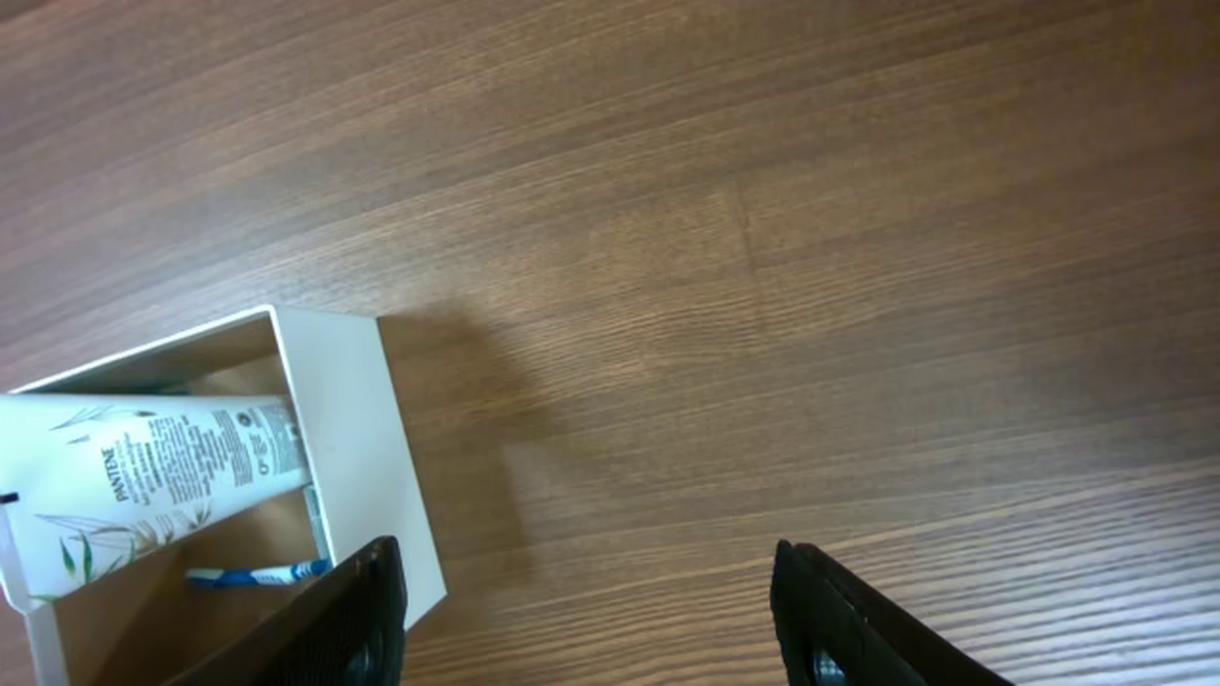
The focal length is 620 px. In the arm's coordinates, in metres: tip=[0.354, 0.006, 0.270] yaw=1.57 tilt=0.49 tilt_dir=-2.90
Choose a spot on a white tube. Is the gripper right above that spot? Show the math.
White tube: at (128, 469)
Going straight down, the gripper lands at: (666, 420)
Offset right in the image ≈ -0.203 m
Offset up in the image ≈ -0.009 m
Image right, in the arm's axes = (cos(yaw), sin(yaw)) = (cos(1.57), sin(1.57)) = (0.001, 1.000)
Image up, in the arm's axes = (-sin(yaw), cos(yaw)) = (-1.000, 0.001)
Move = offset right * image right + offset up * image up = -0.203 * (0.001, 1.000) + (-0.009) * (-1.000, 0.001) = (0.009, -0.203) m
New position = tip + move = (0.354, 0.006) + (0.009, -0.203) = (0.363, -0.197) m
Distance to move = sqrt(0.009^2 + (-0.203)^2) = 0.203 m
Lined up (within 0.02 m)? 0.203 >= 0.02, so no
